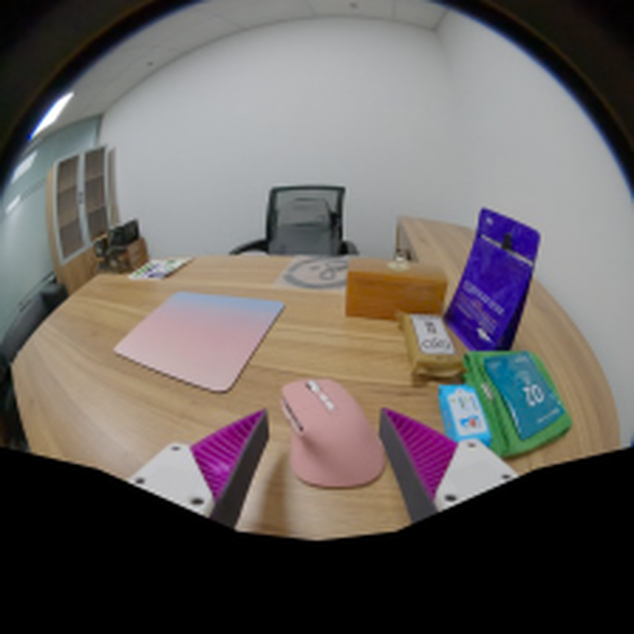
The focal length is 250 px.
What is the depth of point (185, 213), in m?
1.784
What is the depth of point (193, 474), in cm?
7.3
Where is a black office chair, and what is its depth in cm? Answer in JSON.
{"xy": [304, 219], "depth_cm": 113.8}
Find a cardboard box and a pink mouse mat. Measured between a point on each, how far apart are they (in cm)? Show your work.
Cardboard box: pixel (397, 287), depth ~ 34.5 cm
Pink mouse mat: pixel (199, 335), depth ~ 34.9 cm
Difference across the image ~ 30.5 cm
Depth difference = 34.9 - 34.5 = 0.4 cm
Straight-line distance = sqrt(difference across the image**2 + depth difference**2) = sqrt(30.5**2 + 0.4**2) = 30.5 cm
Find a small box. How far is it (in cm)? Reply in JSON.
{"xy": [434, 343], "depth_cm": 26.9}
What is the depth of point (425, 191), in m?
1.363
